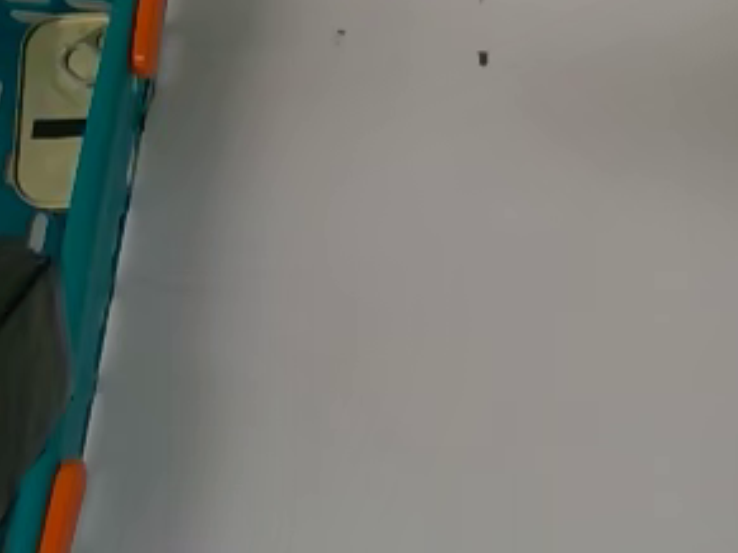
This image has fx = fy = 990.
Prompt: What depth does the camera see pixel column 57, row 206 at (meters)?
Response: It's roughly 0.480 meters from the lens.

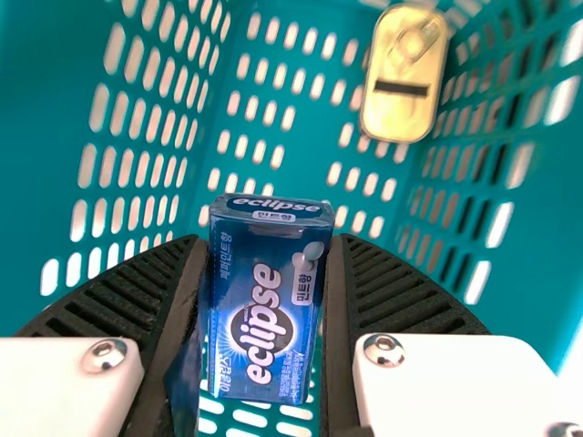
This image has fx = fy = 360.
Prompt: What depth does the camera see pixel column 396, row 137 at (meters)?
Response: It's roughly 0.281 meters from the lens.

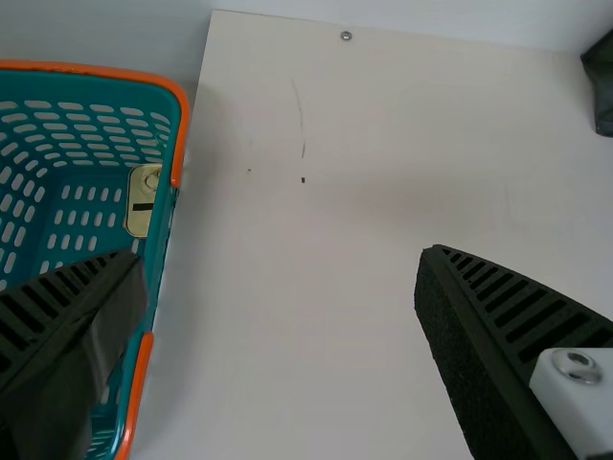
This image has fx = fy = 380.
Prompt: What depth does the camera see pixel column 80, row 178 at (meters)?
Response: It's roughly 0.524 meters from the lens.

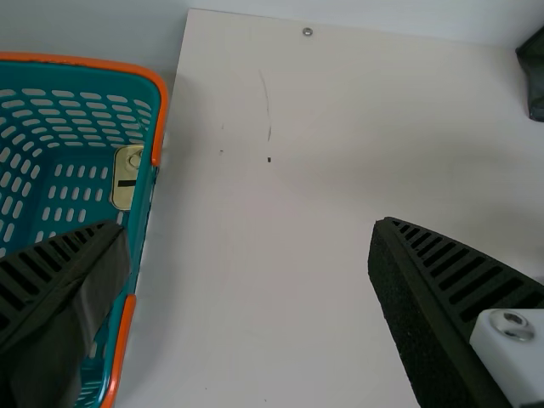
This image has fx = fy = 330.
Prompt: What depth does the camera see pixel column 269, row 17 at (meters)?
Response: It's roughly 0.472 meters from the lens.

